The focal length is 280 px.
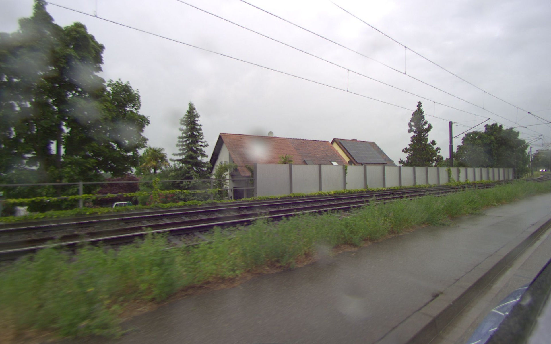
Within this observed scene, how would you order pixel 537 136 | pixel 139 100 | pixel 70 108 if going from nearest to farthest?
1. pixel 70 108
2. pixel 139 100
3. pixel 537 136

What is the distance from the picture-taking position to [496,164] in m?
41.6

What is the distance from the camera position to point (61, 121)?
38.5 ft

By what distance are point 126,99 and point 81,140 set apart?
2.78 metres

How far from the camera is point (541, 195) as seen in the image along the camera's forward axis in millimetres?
15131

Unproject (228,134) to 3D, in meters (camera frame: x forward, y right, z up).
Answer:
(34.27, -5.17, 4.01)

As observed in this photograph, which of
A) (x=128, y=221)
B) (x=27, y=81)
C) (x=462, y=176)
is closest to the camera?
(x=128, y=221)

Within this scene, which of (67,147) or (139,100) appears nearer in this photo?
(67,147)

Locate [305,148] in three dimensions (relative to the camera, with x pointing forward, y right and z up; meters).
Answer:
(39.29, 4.61, 2.73)

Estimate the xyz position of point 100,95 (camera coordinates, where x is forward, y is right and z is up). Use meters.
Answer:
(12.44, -7.50, 3.09)

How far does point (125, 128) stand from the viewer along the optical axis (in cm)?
1339

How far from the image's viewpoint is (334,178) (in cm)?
1865

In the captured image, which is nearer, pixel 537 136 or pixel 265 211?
pixel 265 211

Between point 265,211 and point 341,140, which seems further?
point 341,140

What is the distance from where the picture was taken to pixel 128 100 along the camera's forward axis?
521 inches

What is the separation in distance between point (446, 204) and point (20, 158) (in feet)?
53.1

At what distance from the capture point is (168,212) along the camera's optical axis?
10.7 metres

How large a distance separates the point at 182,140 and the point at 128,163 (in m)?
11.8

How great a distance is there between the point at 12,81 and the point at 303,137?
33.3m

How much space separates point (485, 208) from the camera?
10.3 metres

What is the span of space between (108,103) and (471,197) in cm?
1439

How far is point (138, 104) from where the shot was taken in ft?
44.8

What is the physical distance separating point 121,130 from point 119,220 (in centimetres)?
571
